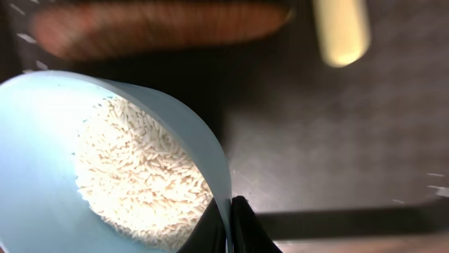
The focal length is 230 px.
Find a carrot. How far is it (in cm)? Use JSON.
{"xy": [94, 31], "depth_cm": 11.2}
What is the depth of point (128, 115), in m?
0.12
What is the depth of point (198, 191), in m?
0.12
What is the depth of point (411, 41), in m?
0.12
